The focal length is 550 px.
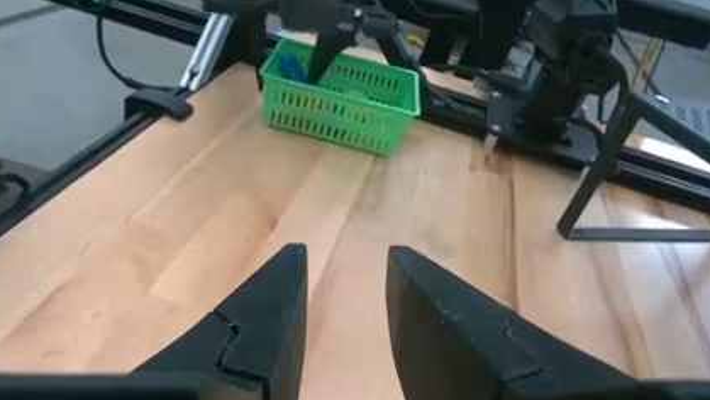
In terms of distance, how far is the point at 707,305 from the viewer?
479mm

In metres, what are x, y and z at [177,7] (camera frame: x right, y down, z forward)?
(-0.230, -0.248, 0.679)

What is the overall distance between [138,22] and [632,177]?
0.612m

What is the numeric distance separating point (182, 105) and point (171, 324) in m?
0.261

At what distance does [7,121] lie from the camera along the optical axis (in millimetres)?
1780

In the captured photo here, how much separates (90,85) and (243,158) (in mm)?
1970

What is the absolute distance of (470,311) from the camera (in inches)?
3.08

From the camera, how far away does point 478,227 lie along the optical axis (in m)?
0.486

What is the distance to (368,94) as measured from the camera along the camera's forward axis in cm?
60.7

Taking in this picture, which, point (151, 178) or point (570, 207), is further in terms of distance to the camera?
point (570, 207)

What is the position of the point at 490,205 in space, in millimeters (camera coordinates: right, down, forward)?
(123, 5, 520)

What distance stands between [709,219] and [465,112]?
276mm

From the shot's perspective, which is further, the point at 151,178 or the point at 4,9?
the point at 4,9

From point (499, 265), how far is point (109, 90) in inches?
81.60

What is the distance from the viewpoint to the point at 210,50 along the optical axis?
57.4cm

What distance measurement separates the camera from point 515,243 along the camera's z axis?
0.481 metres

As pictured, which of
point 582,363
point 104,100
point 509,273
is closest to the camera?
point 582,363

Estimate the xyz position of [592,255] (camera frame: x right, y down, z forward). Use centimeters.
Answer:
(20.3, 4.7, 49.8)

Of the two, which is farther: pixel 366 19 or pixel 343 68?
pixel 343 68

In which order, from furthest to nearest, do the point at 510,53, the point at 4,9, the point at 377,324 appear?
the point at 4,9 > the point at 510,53 > the point at 377,324

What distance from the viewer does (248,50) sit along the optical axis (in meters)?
0.641

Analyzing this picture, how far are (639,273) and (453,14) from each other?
0.578 m

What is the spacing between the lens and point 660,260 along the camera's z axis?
520mm
